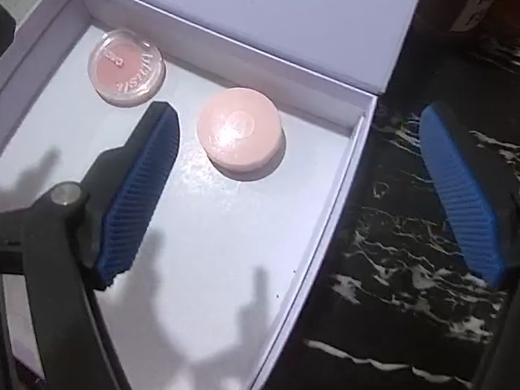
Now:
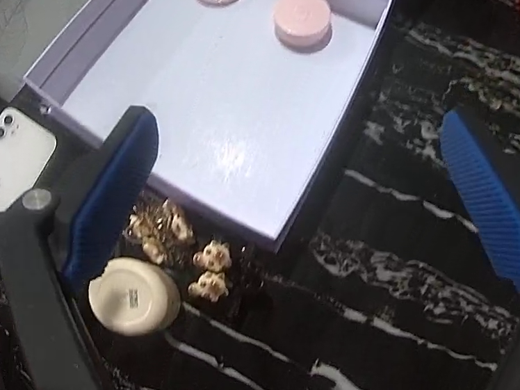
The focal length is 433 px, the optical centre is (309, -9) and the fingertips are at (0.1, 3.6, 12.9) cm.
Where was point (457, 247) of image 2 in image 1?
out of view
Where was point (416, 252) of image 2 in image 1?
out of view
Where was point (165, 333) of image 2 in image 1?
out of view
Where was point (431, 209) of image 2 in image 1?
[422, 376]
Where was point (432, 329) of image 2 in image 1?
out of view
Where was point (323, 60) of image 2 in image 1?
[274, 192]
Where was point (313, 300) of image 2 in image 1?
out of view
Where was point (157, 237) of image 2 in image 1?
out of view
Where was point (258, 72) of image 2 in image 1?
[182, 210]
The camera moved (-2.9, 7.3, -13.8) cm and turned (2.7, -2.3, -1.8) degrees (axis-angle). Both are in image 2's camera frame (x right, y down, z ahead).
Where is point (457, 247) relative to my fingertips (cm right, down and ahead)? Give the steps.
Match in image 1: out of view, so can't triangulate
Depth ≈ 27.8 cm
Right of the camera ≈ 11.5 cm
Down from the camera ≈ 19.9 cm
From the fingertips = (right, down, depth) − fingertips = (11.5, 19.9, 27.8) − (0.1, 3.6, 12.9) = (11.4, 16.3, 14.9) cm
Between the fingers? no
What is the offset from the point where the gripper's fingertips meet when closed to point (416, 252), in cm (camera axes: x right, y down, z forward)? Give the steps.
Match in image 1: out of view, so can't triangulate
Depth ≈ 27.6 cm
Right of the camera ≈ 8.1 cm
Down from the camera ≈ 19.7 cm
From the fingertips = (right, down, depth) − fingertips = (8.1, 19.7, 27.6) − (0.1, 3.6, 12.9) = (8.0, 16.1, 14.7) cm
Between the fingers? no
